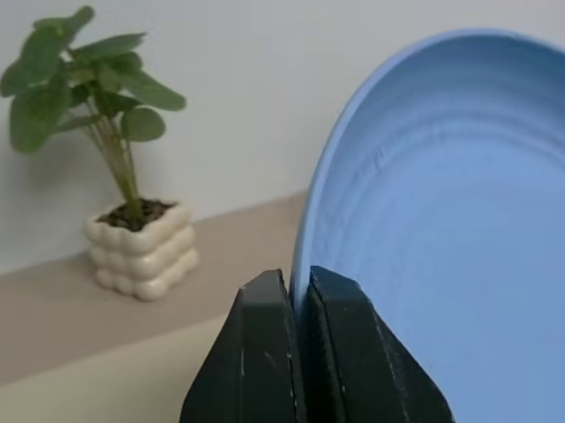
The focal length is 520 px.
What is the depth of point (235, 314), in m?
0.079
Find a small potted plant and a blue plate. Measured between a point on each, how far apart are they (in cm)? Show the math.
Small potted plant: pixel (95, 89), depth ≈ 48.2 cm
Blue plate: pixel (488, 187), depth ≈ 15.9 cm
Difference in the image plane ≈ 24.7 cm
Depth difference = 48.2 − 15.9 = 32.3 cm
Distance = √(difference in the image plane² + depth difference²) = √(24.7² + 32.3²) = 40.7 cm
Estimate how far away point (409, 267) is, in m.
0.135
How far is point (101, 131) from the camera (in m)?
0.508
